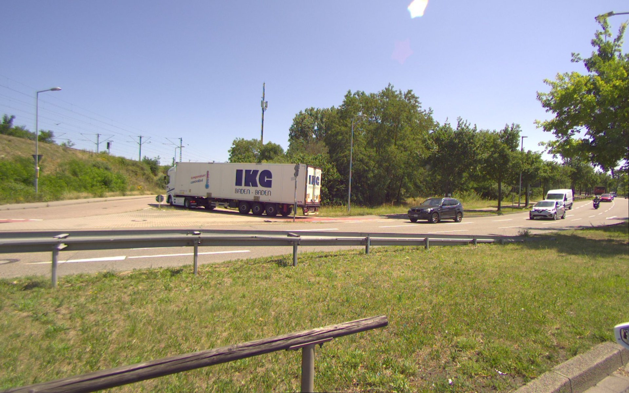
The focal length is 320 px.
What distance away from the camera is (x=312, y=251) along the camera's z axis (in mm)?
7803

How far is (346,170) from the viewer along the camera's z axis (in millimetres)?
36143

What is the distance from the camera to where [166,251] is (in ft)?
27.8

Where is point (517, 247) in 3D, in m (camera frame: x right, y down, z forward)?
(5.62, 1.31, 9.05)

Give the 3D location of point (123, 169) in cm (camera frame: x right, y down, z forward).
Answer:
(-3293, -481, 5493)

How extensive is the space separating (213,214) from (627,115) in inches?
821

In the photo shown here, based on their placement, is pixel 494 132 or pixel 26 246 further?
pixel 494 132

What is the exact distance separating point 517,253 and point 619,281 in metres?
3.05

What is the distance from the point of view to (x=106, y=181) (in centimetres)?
4081

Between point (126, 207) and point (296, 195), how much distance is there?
13384mm

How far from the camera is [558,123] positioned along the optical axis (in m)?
12.0

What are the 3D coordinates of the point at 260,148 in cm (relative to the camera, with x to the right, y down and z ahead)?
(-806, -691, 4620)

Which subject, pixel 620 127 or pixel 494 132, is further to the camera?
pixel 494 132

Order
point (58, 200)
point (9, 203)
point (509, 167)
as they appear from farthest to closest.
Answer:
point (509, 167) > point (58, 200) > point (9, 203)

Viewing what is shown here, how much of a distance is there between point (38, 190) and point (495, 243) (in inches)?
1252

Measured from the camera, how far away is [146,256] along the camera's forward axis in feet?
25.7

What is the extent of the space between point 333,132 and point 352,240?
101ft

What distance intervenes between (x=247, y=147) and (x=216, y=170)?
28870 mm

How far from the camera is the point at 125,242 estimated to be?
5654 mm

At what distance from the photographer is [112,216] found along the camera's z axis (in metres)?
18.3

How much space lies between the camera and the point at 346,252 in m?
7.75

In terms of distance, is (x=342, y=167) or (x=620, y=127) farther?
(x=342, y=167)

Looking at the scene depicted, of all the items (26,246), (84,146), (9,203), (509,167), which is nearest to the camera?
(26,246)
